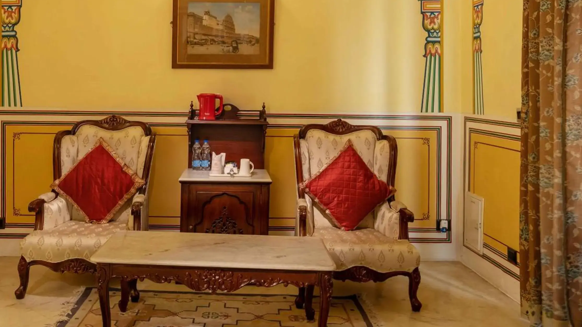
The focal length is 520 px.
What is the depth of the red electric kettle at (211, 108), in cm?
444.9
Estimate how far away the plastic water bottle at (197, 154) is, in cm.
448.4
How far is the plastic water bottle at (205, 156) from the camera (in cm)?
447.7
